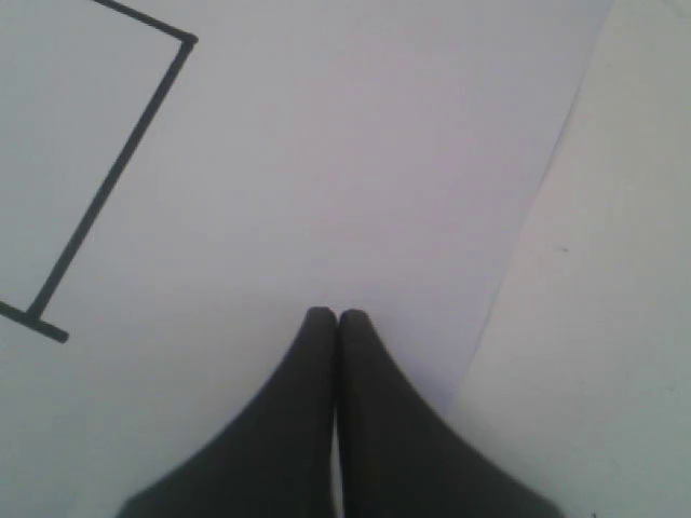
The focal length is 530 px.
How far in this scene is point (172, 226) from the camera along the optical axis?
0.136 meters

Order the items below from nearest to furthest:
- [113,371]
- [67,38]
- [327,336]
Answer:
[327,336] < [113,371] < [67,38]

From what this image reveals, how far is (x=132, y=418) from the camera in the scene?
0.411 feet

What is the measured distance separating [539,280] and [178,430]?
9.6 cm

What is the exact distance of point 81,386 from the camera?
0.415ft

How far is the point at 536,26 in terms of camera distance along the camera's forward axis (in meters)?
0.154

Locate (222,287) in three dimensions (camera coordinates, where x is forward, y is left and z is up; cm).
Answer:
(13.3, 3.0, -1.3)

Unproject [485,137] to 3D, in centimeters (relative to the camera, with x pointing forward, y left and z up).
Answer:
(14.5, -3.8, 2.7)

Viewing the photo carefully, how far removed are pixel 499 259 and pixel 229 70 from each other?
0.292ft

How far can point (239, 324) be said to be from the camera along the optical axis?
0.431 ft

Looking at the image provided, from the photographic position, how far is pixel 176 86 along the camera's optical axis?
14.6 cm

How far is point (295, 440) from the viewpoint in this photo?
0.071 metres

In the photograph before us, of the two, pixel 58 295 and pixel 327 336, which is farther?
pixel 58 295

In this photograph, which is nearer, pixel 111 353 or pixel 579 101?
pixel 111 353

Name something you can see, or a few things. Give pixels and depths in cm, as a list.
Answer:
- small thin black-outlined square (65,141): 14.1 cm
- white paper sheet (356,162): 14.2 cm

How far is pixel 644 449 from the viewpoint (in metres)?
0.128

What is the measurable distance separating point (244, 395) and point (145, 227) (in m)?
0.049
